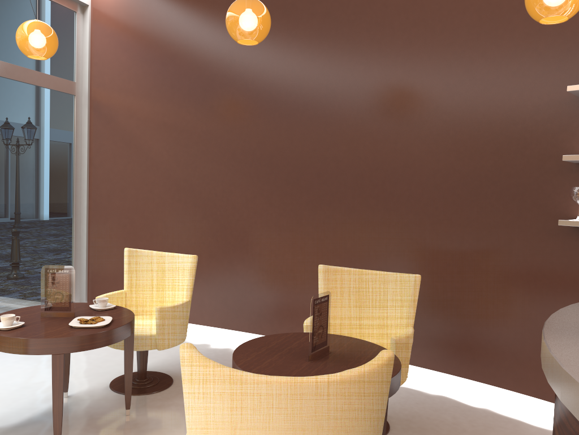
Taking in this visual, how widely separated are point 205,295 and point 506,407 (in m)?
2.95

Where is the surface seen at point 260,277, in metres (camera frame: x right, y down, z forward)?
(-0.29, 0.59, 4.95)

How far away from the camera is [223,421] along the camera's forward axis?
5.11ft

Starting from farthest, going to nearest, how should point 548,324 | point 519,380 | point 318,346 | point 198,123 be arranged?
point 198,123 > point 519,380 > point 318,346 > point 548,324

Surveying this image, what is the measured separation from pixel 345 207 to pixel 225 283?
4.95ft

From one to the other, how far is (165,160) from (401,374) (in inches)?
133

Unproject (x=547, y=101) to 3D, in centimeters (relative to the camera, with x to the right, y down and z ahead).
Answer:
(183, -82, 356)

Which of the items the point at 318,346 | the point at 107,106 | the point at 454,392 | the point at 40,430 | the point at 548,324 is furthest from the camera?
the point at 107,106

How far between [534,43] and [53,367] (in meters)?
3.81

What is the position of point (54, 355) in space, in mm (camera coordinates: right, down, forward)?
(-1311, 768, 2798)

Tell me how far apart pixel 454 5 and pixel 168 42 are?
2874 millimetres

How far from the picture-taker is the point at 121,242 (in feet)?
18.2

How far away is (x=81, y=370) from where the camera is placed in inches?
163

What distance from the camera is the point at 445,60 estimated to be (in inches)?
158

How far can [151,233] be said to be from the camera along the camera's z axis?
17.8ft

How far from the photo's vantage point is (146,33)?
5339 millimetres

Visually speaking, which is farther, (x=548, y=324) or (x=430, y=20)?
(x=430, y=20)

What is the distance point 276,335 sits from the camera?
298cm

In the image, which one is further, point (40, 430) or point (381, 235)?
point (381, 235)

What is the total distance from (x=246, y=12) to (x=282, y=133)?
1728 mm

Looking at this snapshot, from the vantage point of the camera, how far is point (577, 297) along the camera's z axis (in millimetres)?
3444

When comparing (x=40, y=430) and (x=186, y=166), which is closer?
(x=40, y=430)

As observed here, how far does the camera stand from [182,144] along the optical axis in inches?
206
